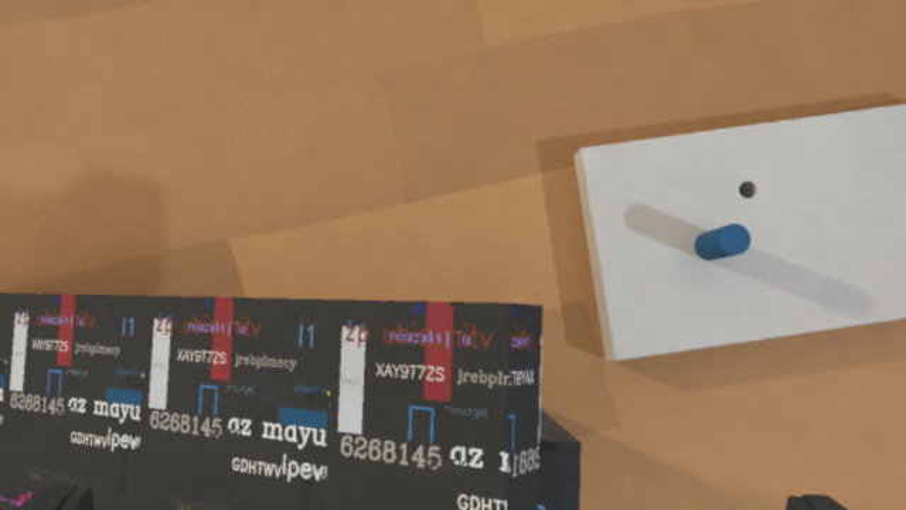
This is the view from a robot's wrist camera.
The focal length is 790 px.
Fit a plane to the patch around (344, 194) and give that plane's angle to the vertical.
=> 90°.
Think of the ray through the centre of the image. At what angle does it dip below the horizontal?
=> 85°.
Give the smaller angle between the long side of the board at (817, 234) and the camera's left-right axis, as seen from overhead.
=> 8°.
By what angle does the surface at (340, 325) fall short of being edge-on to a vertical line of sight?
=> 58°.
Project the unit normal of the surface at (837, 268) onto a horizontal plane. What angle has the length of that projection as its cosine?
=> 90°.
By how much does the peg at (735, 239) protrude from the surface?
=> 0.9in.
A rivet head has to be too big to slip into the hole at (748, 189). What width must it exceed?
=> 0.2in.
